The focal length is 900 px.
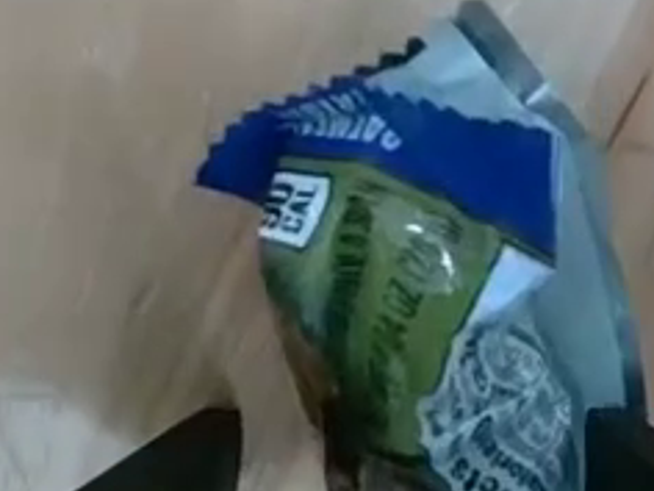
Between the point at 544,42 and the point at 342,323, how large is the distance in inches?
1.52

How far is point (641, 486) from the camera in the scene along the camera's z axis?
8.7 centimetres

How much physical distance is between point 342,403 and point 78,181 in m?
0.03

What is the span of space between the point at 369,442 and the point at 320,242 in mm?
20

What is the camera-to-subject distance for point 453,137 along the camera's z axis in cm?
7.3

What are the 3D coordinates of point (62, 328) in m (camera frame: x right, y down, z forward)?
(-0.028, 0.009, 0.094)

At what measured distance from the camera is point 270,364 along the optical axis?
4.03 inches

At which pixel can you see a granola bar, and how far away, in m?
(436, 381), 0.080 m

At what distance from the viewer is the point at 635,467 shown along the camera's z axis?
8.8 centimetres

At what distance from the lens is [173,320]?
9.7cm

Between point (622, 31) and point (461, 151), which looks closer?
point (461, 151)

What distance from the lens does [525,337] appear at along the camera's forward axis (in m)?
0.09

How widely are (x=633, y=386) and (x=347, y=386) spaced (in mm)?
37

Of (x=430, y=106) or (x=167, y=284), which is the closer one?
(x=430, y=106)

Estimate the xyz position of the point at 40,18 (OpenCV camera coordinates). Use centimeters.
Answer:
(-2.5, -2.0, 8.1)

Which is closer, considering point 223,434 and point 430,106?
point 430,106

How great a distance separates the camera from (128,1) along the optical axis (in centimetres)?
8.2

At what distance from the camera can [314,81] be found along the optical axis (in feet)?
0.29
